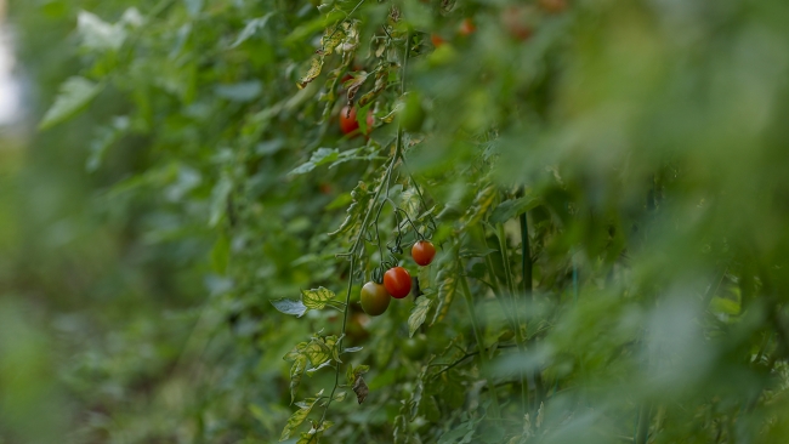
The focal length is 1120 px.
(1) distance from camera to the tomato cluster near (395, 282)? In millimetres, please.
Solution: In camera coordinates, the tomato cluster near (395, 282) has a depth of 843 mm.
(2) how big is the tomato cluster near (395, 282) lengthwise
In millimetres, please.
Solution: At its longest, the tomato cluster near (395, 282) measures roughly 72 mm.
